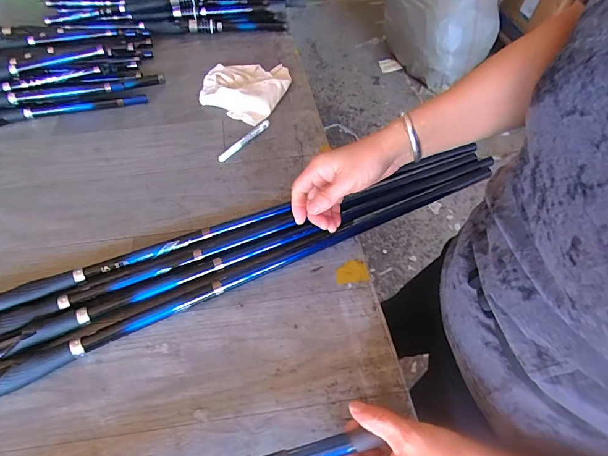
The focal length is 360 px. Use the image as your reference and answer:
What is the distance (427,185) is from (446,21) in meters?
1.706

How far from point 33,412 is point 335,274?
372mm

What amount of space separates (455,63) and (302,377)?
2.035 m

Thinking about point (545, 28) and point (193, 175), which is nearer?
point (545, 28)

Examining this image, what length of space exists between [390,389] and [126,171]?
0.500 metres

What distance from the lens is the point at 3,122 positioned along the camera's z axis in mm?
609

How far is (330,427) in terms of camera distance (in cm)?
37.2

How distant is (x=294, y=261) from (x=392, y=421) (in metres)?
0.223

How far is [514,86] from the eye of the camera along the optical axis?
380 millimetres

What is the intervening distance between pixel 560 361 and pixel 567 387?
2.2 centimetres

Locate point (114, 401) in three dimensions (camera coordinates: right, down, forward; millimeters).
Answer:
(-206, 187, 373)

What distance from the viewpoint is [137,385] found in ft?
1.258

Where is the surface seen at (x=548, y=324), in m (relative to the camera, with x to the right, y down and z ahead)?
(0.168, 0.067, 0.266)

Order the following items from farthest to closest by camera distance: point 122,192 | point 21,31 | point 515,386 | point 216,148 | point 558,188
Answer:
point 21,31, point 216,148, point 122,192, point 515,386, point 558,188

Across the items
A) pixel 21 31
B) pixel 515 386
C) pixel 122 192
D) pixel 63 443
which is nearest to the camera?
pixel 515 386

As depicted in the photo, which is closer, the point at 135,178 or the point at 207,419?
the point at 207,419

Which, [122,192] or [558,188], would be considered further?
[122,192]

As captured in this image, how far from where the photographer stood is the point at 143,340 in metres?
0.412

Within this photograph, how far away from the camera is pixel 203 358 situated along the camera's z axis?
405 millimetres

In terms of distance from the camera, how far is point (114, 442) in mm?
351

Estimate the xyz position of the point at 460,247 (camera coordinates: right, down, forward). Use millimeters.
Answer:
(163, 21, 398)

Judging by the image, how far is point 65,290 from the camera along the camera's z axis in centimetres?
42.3

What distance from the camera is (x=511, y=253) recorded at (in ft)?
0.963
